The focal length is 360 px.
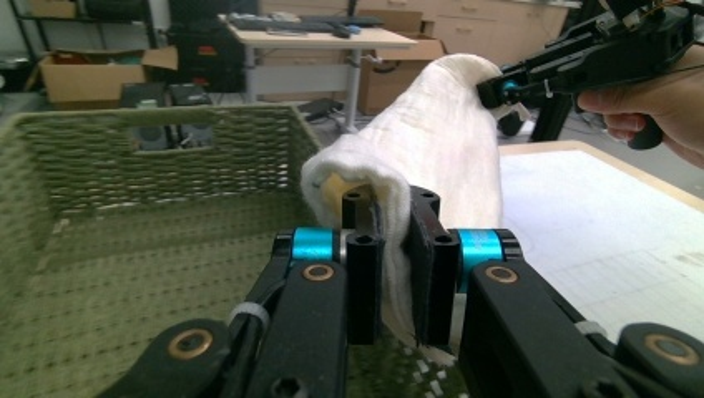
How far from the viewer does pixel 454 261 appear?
0.257 feet

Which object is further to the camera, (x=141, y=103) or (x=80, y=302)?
(x=141, y=103)

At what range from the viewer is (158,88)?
1645mm

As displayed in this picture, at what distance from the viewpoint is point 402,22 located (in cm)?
261.6

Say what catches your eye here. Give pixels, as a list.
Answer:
- cloth [432,158]

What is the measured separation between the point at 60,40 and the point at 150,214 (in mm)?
2972

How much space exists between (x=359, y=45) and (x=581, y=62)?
1419 mm

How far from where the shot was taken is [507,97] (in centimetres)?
29.4

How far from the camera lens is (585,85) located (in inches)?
10.44

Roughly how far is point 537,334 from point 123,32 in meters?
3.283

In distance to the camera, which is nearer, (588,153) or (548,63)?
(548,63)

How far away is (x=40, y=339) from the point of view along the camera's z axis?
0.887 feet

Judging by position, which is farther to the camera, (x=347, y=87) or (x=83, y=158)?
(x=347, y=87)

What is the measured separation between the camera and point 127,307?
30.0cm

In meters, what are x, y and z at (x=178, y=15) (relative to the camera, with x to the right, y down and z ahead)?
(-1.205, -1.273, 2.479)

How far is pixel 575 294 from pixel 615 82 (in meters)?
0.220

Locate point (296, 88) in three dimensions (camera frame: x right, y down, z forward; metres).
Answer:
(-0.314, -0.620, 2.018)

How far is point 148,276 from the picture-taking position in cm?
33.0
